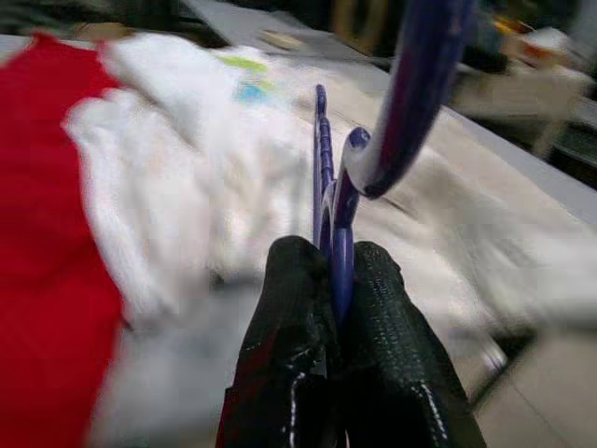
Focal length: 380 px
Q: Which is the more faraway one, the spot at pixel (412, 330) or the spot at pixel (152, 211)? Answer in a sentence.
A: The spot at pixel (152, 211) is further away.
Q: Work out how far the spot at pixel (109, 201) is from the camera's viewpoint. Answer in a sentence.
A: Its depth is about 8.1 in.
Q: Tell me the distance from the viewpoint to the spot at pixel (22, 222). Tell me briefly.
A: 7.4 in.
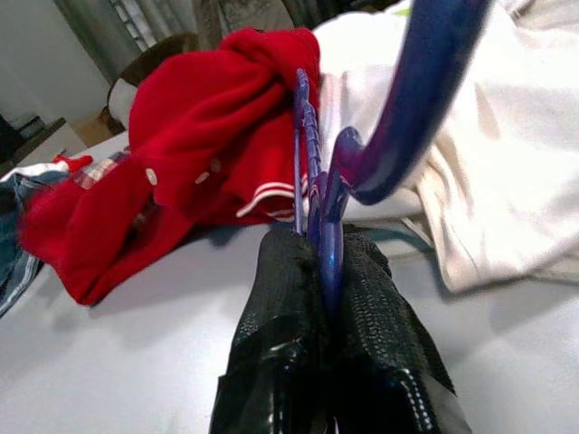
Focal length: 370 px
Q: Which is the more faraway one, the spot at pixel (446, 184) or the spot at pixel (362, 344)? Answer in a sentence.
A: The spot at pixel (446, 184) is further away.
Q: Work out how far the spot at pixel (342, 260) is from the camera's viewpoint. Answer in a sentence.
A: Its depth is about 2.9 in.
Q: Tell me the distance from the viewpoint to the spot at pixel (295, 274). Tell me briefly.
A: 2.7 in.
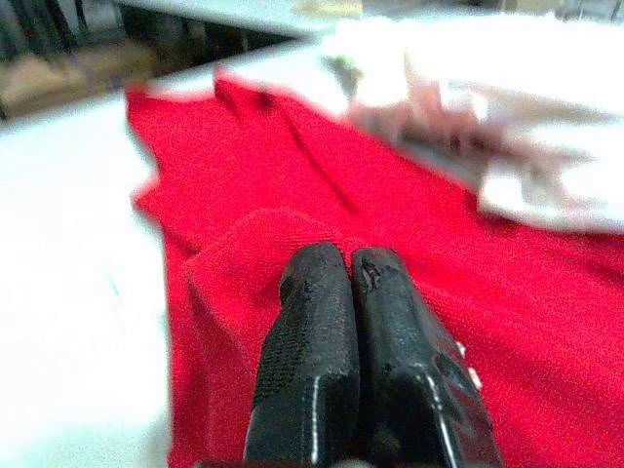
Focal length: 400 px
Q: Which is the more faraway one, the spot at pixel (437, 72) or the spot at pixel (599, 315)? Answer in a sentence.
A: The spot at pixel (437, 72) is further away.
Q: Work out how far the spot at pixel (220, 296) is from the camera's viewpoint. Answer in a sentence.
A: Its depth is about 5.3 in.
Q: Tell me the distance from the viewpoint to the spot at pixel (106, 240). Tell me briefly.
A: 9.3 in.
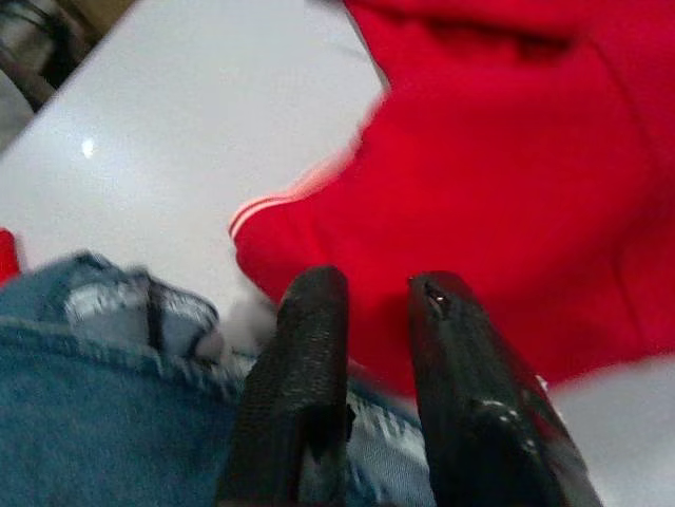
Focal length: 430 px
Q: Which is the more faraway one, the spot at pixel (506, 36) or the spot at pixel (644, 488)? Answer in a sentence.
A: The spot at pixel (506, 36) is further away.
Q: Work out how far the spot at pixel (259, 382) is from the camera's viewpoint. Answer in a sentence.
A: Its depth is about 2.5 in.
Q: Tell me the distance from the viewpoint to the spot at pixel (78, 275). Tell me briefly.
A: 7.7 in.
